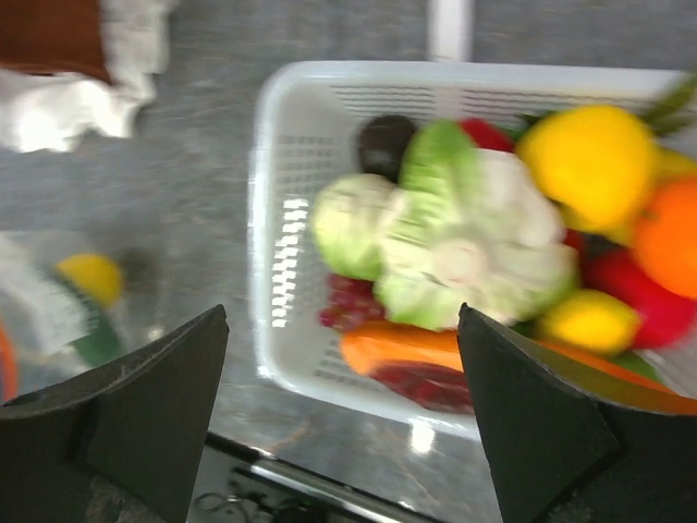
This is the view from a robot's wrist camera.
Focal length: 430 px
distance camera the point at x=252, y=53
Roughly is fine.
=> 45cm
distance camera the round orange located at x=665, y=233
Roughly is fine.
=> 25cm
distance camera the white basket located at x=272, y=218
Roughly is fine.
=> 34cm
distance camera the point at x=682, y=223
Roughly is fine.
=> 24cm
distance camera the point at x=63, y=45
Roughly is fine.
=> 42cm
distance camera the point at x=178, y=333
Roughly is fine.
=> 12cm
